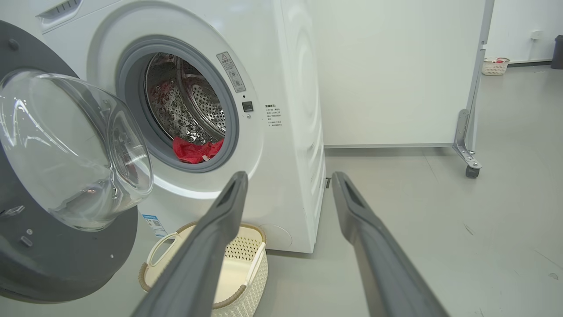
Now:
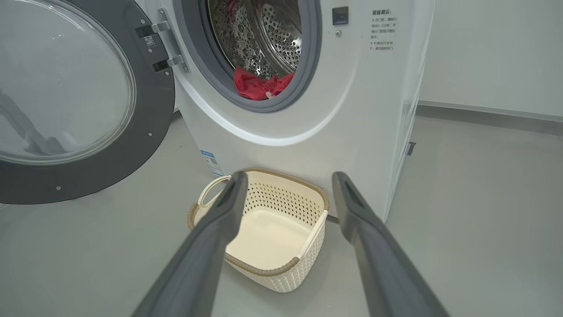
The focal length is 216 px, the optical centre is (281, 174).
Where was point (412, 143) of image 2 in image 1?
[328, 178]
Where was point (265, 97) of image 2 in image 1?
[202, 160]
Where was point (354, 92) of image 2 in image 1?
[266, 152]
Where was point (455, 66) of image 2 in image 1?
[345, 119]
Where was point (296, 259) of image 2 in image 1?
[243, 287]
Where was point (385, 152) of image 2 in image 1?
[297, 190]
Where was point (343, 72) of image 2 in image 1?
[256, 140]
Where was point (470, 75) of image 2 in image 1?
[356, 124]
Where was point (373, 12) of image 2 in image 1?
[265, 106]
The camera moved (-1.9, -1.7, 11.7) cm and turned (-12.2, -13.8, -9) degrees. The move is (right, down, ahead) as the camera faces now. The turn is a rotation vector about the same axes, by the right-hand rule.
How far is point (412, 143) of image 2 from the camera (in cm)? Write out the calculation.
Match in image 1: (328, 178)
Lens distortion: small
Without the rotation = (328, 178) rotated by (12.2, 13.8, 9) degrees = (390, 142)
Shift in x = 390 - 412 = -22 px
Pixels from centre = 390 - 281 = 109 px
Depth = (focal length · move right - pixels from centre · move ahead) / shift = (216 · (-1.9) - 109 · 11.7) / (-22) = (-410.4 - 1275.3) / (-22) = -1685.7 / (-22) = 76.6 cm
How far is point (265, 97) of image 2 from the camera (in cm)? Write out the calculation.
Match in image 1: (202, 160)
Lens distortion: small
Without the rotation = (202, 160) rotated by (12.2, 13.8, 9) degrees = (262, 106)
Shift in y = 106 - 97 = 9 px, too small to triangulate
Depth by eye ≈ 48.3 cm
